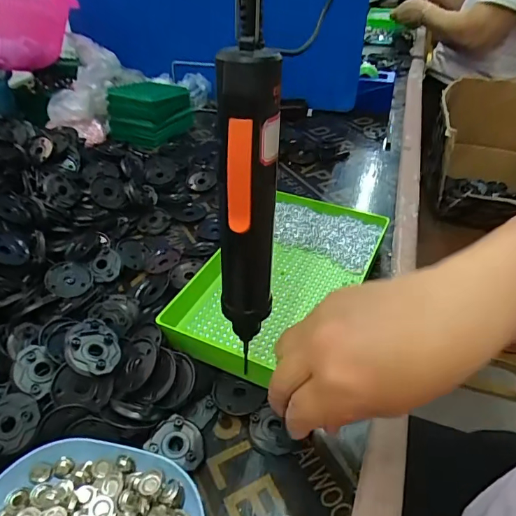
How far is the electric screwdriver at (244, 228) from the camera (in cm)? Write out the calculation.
Opposite edges: (246, 48), (246, 373)
Real size across the view ≈ 18.4 cm
Apparent size = 373 - 48 = 325 px
Focal length ≈ 420 px
Distance from the camera = focal length × real size / apparent size = 420 × 18.4 / 325 = 23.8 cm
